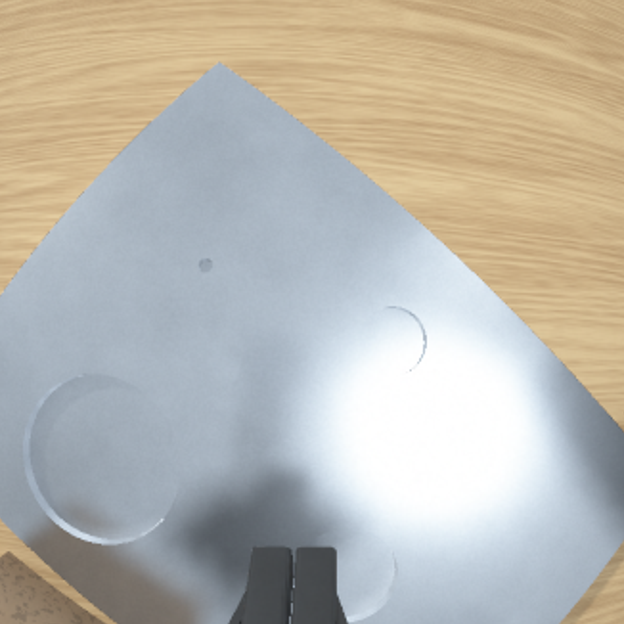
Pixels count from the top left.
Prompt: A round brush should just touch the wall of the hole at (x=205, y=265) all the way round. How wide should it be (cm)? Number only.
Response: 0.4

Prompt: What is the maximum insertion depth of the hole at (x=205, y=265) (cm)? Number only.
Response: 0.4

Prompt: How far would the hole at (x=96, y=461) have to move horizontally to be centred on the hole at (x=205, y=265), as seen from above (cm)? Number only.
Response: 6.4

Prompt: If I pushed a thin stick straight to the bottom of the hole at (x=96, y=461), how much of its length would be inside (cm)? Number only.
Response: 0.4

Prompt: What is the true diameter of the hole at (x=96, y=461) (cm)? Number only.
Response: 5.0

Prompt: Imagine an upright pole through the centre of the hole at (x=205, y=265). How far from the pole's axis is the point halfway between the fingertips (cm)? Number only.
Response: 7.1

